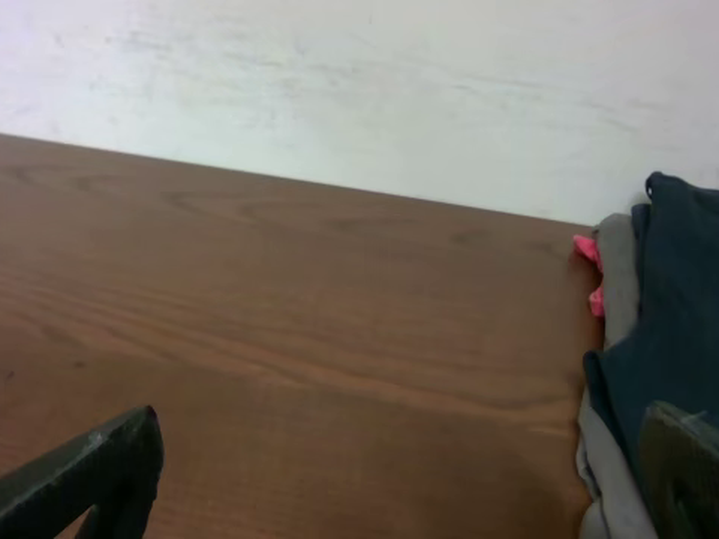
The spot at 246,506 farther than the spot at 39,482 by? Answer in a sentence. -> That's about 18.8 cm.
What's the camera's distance to the spot at 465,196? Tell me briefly. -> Estimated at 59.6 cm.
farther from camera: the spot at 517,277 than the spot at 346,163? True or false? -> False
